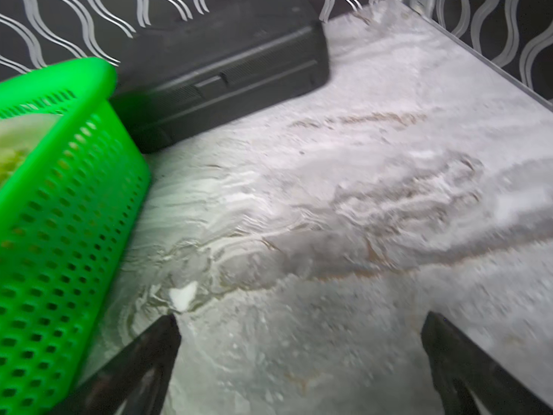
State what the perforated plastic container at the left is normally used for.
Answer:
Holding or carrying items.
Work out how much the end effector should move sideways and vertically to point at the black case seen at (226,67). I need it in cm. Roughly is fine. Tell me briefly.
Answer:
Approximately 7 cm to the left and 8 cm up.
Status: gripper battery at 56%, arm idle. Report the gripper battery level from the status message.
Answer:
56%
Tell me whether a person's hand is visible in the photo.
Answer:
No, none is visible.
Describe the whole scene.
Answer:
A green perforated plastic basket sits at the left on a grey and white marbled surface, with a closed black case behind it. Behind them is a dark backdrop with wavy light lines. Two dark gripper fingers reach in from the bottom of the view, with nothing between them.
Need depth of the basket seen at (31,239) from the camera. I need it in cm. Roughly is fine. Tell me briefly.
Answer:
Depth: 14 cm.
